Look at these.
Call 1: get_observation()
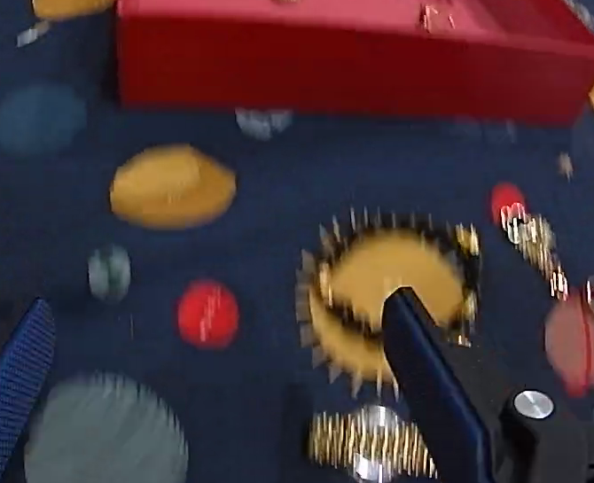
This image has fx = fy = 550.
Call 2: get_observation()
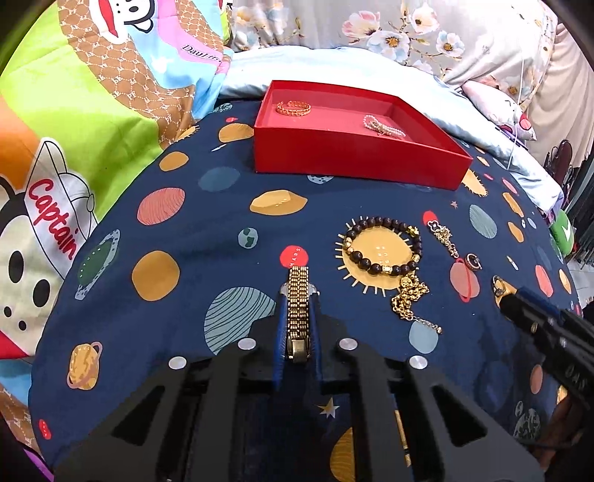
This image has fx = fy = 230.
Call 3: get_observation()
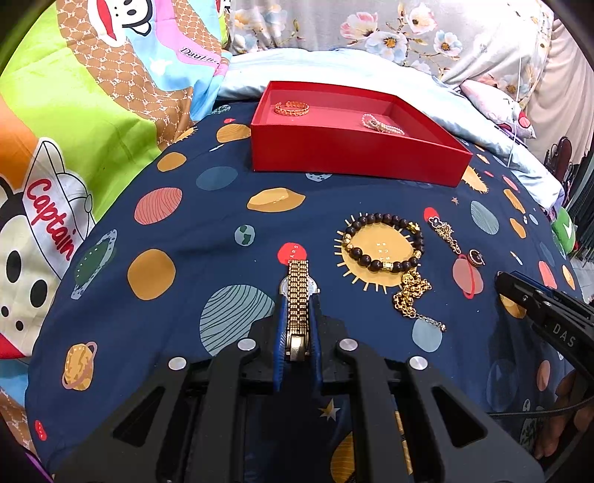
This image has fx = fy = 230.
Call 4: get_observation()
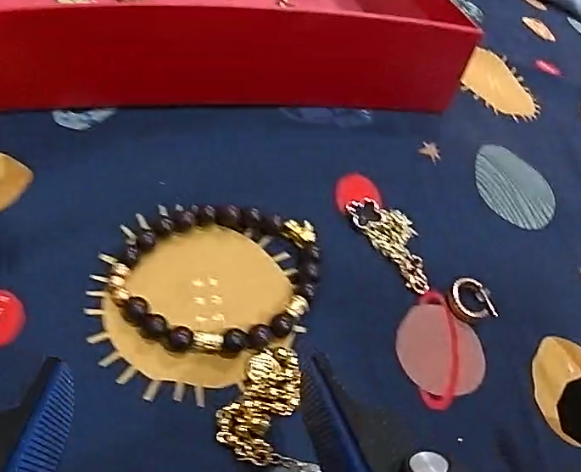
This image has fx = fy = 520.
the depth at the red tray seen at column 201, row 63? 19.6 centimetres
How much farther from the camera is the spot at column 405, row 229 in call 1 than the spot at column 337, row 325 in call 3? 11.8 centimetres
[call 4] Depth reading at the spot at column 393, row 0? 28.3 centimetres
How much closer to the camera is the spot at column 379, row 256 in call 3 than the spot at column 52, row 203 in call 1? 2.9 centimetres
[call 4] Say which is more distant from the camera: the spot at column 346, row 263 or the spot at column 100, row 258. the spot at column 346, row 263
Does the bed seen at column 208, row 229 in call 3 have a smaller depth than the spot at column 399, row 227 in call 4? yes
